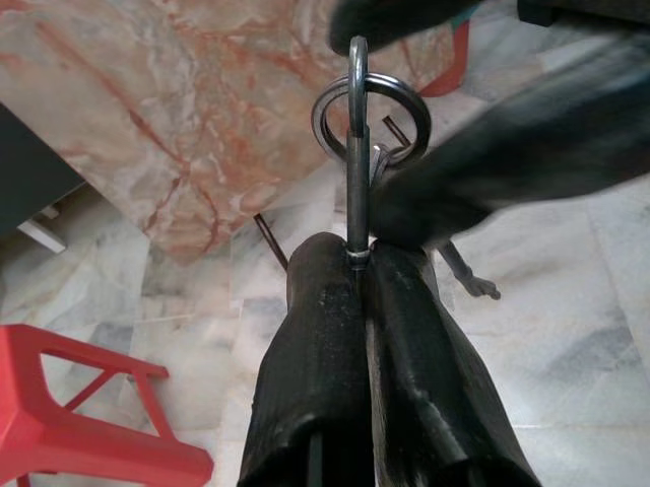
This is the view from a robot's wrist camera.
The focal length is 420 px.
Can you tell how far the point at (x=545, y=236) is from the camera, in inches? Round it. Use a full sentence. The point at (x=545, y=236) appears at a camera distance of 37 in.
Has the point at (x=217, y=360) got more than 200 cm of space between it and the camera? No
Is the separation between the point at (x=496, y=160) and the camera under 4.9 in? Yes
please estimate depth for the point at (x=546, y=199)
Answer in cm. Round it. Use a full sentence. The distance from the camera to the point at (x=546, y=199) is 8 cm.
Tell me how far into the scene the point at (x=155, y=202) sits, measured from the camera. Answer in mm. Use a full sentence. Relative to the camera, the point at (x=155, y=202) sits at a depth of 803 mm.
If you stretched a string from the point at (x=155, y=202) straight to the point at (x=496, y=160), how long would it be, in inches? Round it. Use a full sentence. The actual distance between the point at (x=155, y=202) and the point at (x=496, y=160) is close to 32 in.
